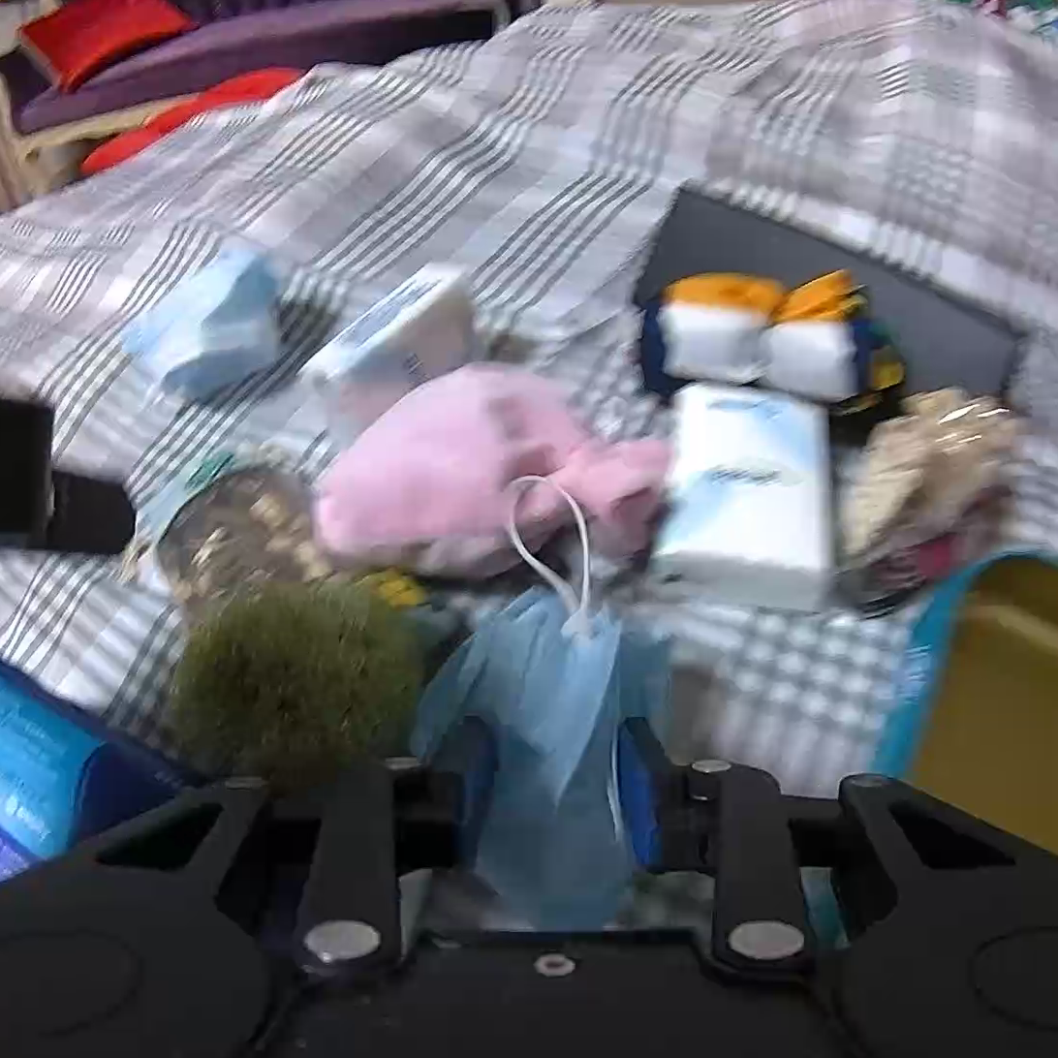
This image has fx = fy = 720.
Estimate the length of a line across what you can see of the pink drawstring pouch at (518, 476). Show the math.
Actual span: about 10.2 cm
Endpoints: (342, 454), (660, 494)
Span in the image = sqrt((660 - 342)^2 + (494 - 454)^2) = 321 px
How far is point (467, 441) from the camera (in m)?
0.21
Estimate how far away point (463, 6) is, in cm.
100.7
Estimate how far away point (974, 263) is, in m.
0.38
